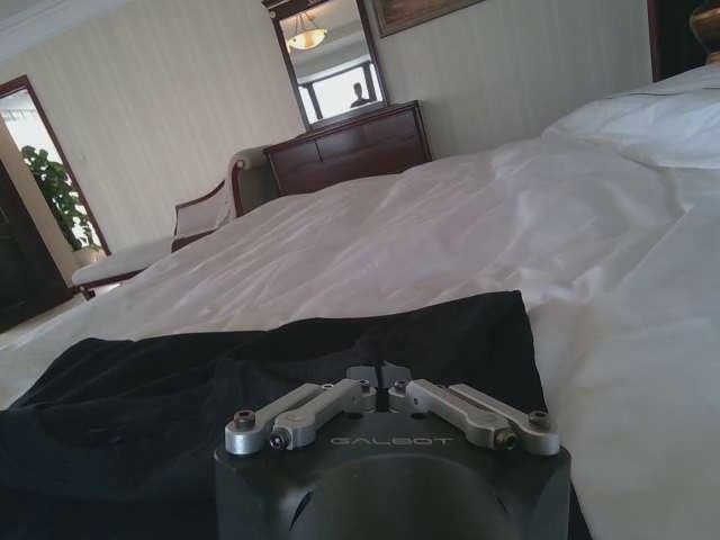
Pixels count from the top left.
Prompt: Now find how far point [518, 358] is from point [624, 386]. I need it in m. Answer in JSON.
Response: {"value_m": 0.068}

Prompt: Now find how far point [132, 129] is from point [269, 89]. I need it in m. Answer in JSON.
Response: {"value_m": 1.336}

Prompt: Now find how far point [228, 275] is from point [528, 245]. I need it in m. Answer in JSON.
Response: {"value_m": 0.517}

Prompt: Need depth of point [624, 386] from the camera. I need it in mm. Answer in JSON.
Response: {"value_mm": 270}

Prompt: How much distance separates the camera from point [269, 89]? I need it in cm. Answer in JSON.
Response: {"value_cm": 350.6}

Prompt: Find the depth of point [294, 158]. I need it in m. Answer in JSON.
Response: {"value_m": 3.187}

